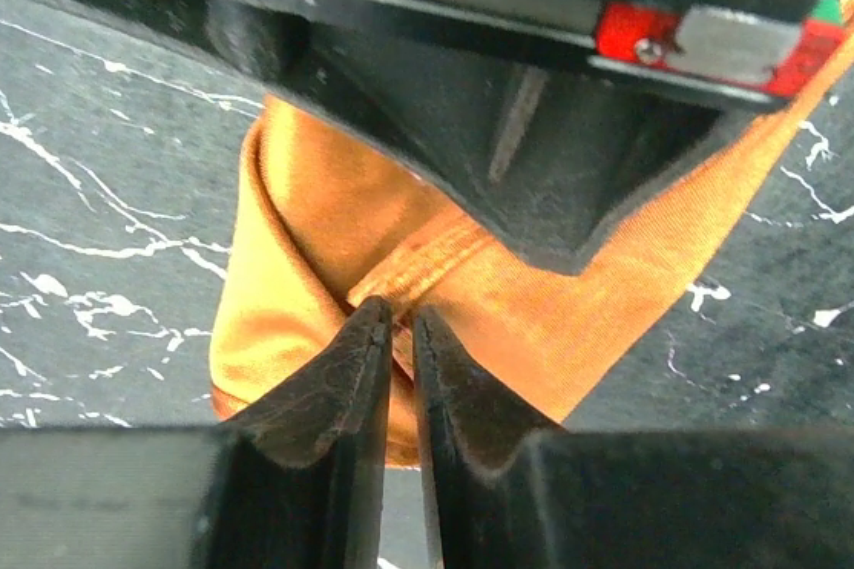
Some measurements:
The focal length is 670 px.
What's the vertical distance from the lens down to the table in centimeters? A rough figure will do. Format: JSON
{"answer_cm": 17}
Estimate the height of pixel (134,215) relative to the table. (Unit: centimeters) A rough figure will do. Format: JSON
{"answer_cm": 0}
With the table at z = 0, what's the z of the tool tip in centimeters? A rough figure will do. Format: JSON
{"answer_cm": 3}
